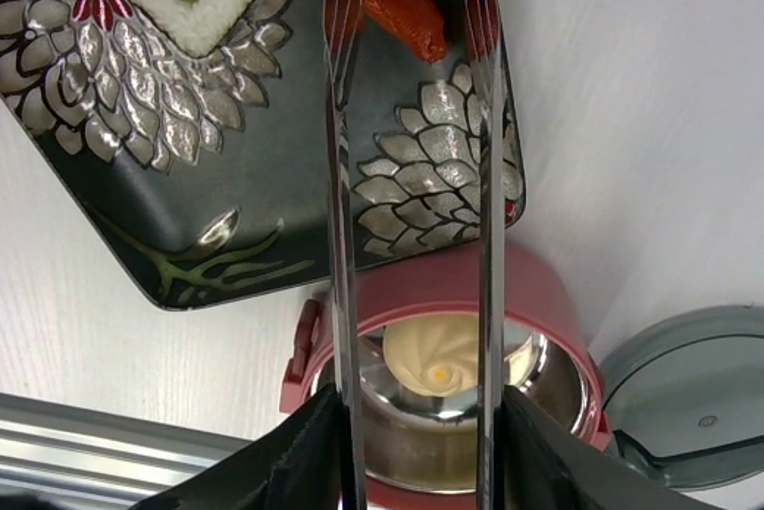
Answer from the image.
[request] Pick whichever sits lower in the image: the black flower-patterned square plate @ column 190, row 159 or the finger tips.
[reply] The finger tips
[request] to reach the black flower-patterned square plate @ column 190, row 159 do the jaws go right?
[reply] Nope
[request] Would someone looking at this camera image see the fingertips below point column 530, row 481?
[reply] Nope
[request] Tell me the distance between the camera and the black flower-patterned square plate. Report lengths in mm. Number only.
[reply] 254
